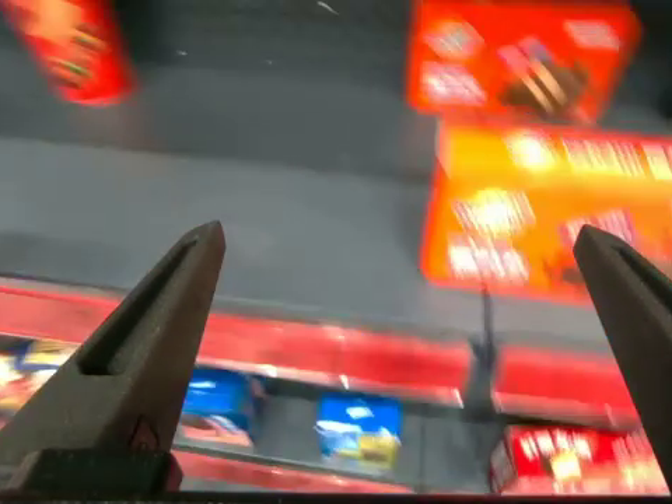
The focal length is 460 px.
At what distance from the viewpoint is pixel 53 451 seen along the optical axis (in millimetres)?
65

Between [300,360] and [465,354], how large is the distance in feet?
0.36

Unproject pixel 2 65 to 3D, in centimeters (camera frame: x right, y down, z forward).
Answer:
(-33.4, -18.8, 48.7)

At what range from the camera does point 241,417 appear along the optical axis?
583 millimetres

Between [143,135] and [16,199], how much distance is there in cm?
11.0

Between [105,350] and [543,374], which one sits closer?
[105,350]

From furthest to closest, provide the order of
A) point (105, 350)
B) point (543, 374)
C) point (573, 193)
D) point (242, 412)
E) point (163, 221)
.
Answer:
point (242, 412)
point (163, 221)
point (543, 374)
point (573, 193)
point (105, 350)

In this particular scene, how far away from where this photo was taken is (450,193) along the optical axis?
0.26m

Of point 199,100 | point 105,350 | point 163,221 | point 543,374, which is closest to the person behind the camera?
point 105,350

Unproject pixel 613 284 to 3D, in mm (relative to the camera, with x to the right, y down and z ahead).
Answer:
(62, 7, 99)

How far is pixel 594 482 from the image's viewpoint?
49.4 cm

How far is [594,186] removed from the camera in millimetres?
231

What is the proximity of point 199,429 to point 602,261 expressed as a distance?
59.3 centimetres

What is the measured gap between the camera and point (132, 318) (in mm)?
89

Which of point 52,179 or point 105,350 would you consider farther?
point 52,179

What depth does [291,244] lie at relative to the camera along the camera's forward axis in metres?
0.34

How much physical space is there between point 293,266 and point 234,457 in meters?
0.42

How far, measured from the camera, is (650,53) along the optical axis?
438mm

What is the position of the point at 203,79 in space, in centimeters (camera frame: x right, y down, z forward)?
(-13.2, -17.4, 47.2)

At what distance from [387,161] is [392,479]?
1.432ft

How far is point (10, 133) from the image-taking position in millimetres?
424

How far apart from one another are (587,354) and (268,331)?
0.20m

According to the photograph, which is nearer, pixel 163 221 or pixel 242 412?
pixel 163 221
